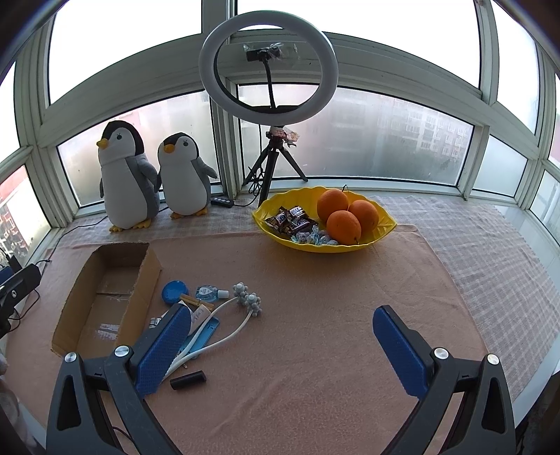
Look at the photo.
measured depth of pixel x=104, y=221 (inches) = 21.1
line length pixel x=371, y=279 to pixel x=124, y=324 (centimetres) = 41.9
